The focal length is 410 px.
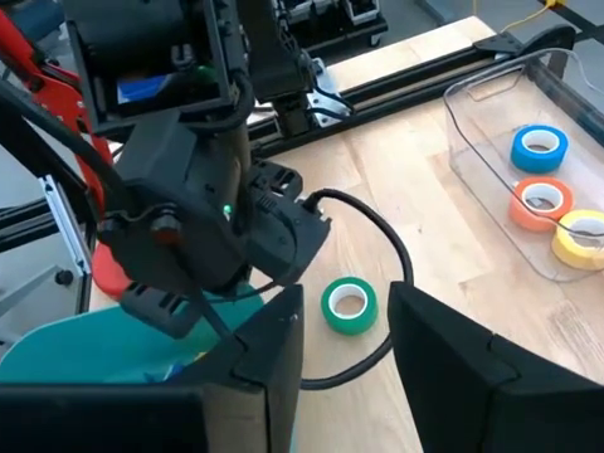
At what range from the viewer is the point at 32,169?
1.862 feet

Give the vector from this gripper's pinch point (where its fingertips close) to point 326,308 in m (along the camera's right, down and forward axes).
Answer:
(0.017, 0.074, 0.353)

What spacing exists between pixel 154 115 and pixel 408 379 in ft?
0.57

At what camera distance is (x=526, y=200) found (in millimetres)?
476

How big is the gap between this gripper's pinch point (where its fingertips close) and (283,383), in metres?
0.04

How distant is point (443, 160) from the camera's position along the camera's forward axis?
57.0 centimetres

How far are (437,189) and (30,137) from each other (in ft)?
1.78

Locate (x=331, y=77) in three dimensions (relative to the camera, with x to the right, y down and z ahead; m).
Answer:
(0.053, -0.268, 0.733)

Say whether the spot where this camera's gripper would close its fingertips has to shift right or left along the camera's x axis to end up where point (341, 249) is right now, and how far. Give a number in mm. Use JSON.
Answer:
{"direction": "right", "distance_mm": 39}

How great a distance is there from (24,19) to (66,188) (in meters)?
2.89

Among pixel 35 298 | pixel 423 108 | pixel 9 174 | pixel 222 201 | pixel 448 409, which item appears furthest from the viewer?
pixel 9 174

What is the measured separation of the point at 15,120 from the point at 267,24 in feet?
1.10

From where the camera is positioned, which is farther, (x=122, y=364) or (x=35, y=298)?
(x=35, y=298)

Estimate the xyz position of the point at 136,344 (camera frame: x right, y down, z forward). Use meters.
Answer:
(-0.179, 0.127, 0.439)

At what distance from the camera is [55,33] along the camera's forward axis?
111.67 inches

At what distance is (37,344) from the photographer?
0.40m

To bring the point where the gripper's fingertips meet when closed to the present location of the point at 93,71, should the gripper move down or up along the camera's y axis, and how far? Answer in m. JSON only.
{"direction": "up", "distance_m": 0.098}

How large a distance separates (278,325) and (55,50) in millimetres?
3529

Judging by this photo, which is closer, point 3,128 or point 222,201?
point 222,201

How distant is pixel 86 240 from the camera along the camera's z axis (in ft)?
2.08

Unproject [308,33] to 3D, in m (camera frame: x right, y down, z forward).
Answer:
(0.038, -1.040, 2.193)

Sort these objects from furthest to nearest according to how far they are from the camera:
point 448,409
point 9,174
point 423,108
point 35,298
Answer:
point 9,174 > point 35,298 > point 423,108 > point 448,409

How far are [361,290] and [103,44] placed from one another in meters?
0.36

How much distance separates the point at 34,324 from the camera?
1532mm

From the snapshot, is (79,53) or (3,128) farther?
(3,128)

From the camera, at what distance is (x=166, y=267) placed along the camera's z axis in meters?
0.21

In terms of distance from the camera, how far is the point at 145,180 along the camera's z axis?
168 mm
